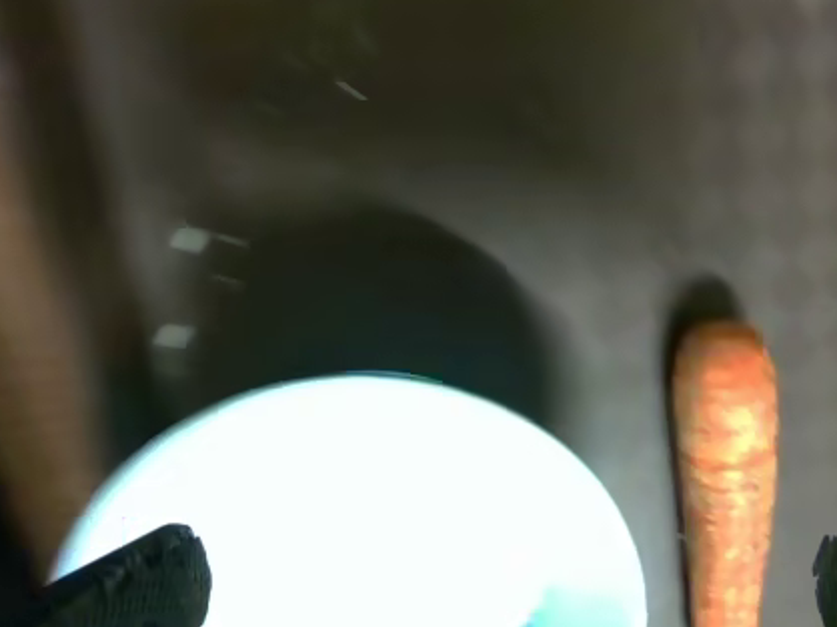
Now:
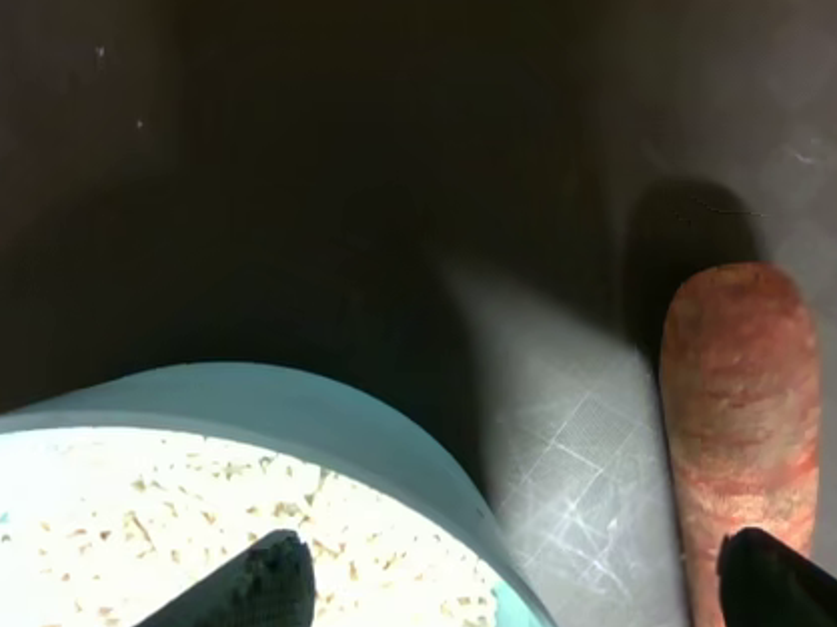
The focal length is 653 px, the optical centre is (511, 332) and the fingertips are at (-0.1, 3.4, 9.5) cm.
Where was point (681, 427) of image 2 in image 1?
[688, 425]
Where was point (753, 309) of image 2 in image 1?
[735, 347]
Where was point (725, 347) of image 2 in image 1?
[718, 370]
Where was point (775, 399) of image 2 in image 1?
[750, 406]
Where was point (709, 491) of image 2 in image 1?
[706, 469]
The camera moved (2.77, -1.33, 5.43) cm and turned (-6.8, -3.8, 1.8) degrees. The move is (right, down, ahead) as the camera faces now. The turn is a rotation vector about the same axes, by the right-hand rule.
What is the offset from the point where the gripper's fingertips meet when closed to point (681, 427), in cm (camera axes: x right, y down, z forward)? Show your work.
Match in image 1: (688, 425)
Lens distortion: small
With the camera's turn undone = (688, 425) rotated by (6.8, 3.8, -1.8) degrees = (735, 342)
Parallax in y = 342 − 427 = -85 px
Pixels from centre = 342 − 332 = 10 px
Depth = (focal length × move down − pixels from centre × move ahead) / parallax = (653 × (-1.33) − 10 × 5.43) / (-85) = (-868.49 − 54.3) / (-85) = -922.79 / (-85) = 10.9 cm
Right of the camera = (x − centre x) × depth / focal length = (681 − 511) × 10.9 / 653 = 2.8 cm
Down from the camera = (y − centre y) × depth / focal length = (427 − 332) × 10.9 / 653 = 1.6 cm
Offset = (right, down, depth) − fingertips = (2.8, 1.6, 10.9) − (-0.1, 3.4, 9.5) = (2.9, -1.8, 1.4) cm
Would closing now pinch that exact spot? no
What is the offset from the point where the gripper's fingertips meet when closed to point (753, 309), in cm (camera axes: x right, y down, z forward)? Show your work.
Match in image 1: (735, 347)
Lens distortion: small
With the camera's turn undone = (735, 347) rotated by (6.8, 3.8, -1.8) degrees = (785, 261)
Parallax in y = 261 − 309 = -48 px
Pixels from centre = 261 − 332 = -71 px
Depth = (focal length × move down − pixels from centre × move ahead) / parallax = (653 × (-1.33) − (-71) × 5.43) / (-48) = (-868.49 − (-385.53)) / (-48) = -482.96 / (-48) = 10.1 cm
Right of the camera = (x − centre x) × depth / focal length = (753 − 511) × 10.1 / 653 = 3.7 cm
Down from the camera = (y − centre y) × depth / focal length = (309 − 332) × 10.1 / 653 = -0.4 cm
Offset = (right, down, depth) − fingertips = (3.7, -0.4, 10.1) − (-0.1, 3.4, 9.5) = (3.8, -3.8, 0.6) cm
Would closing now pinch that exact spot? no
